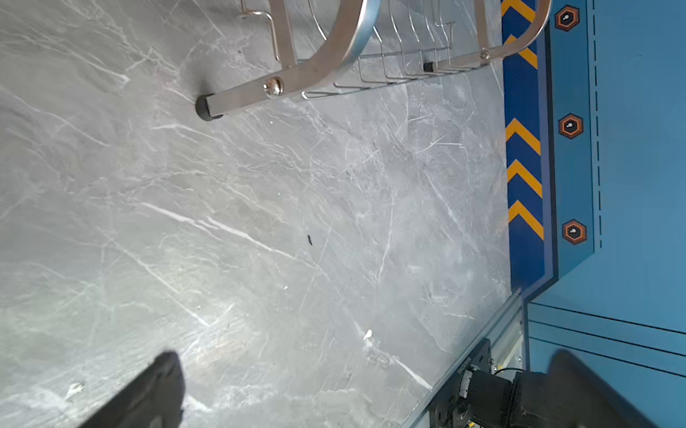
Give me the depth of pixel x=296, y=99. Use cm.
29.7 cm
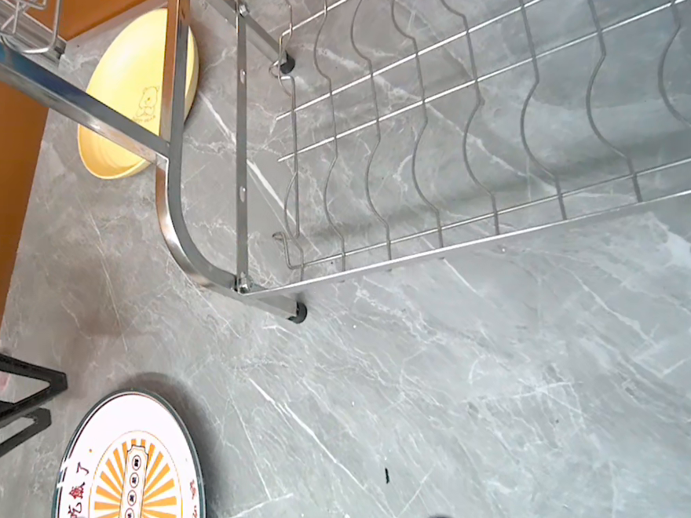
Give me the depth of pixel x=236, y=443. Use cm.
43.0 cm
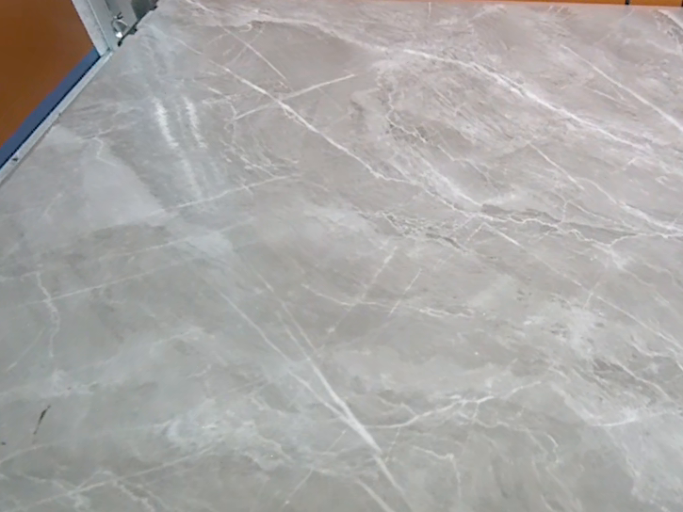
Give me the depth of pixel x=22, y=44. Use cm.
42.5 cm
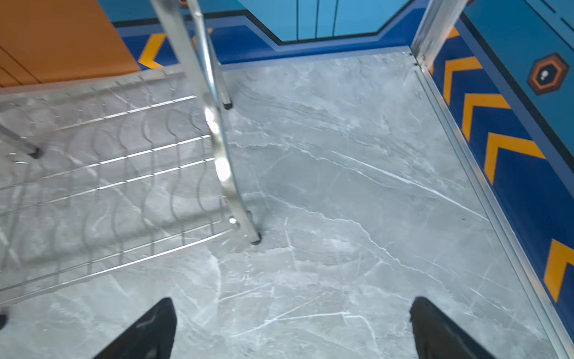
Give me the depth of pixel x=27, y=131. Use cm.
41.1 cm
